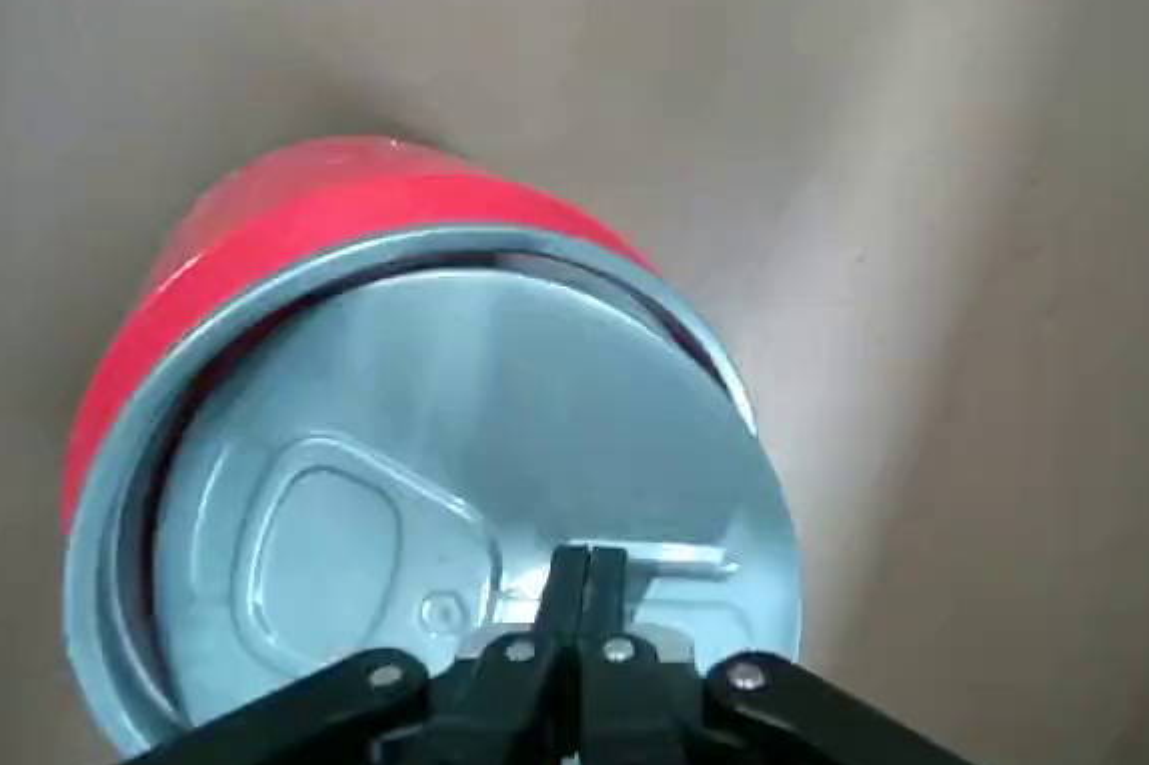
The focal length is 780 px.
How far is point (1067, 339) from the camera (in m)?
0.580
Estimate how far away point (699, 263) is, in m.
0.431
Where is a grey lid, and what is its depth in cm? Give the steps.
Pixel: (375, 487)
Edges: (161, 512), (760, 446)
Apparent span = √((760 - 161)² + (512 - 446)²) = 603 px
Real span ≈ 12.3 cm
Depth = focal length · real span / apparent span = 780 · 12.3 / 603 = 15.9 cm
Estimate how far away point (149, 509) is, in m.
0.153
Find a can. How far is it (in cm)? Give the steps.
Pixel: (393, 375)
Edges: (65, 470), (736, 371)
Apparent span = √((736 - 65)² + (470 - 371)²) = 678 px
Real span ≈ 14.4 cm
Depth = focal length · real span / apparent span = 780 · 14.4 / 678 = 16.6 cm
